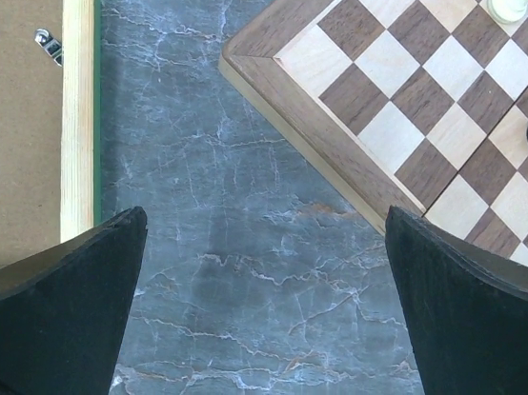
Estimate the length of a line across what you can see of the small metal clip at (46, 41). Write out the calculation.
Real size ≈ 1.9 cm
Edges: (36, 31), (61, 56)
Size in the image = sqrt((61 - 36)^2 + (56 - 31)^2) = 35 px
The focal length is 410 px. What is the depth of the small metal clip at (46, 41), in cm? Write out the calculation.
Distance = focal length * real size / size in the image = 410 * 1.9 / 35 = 22.3 cm
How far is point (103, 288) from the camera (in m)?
0.110
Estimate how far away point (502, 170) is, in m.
0.244
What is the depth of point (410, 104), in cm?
23.6
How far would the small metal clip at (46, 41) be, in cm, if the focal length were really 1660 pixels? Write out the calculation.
Distance = focal length * real size / size in the image = 1660 * 1.9 / 35 = 90.1 cm
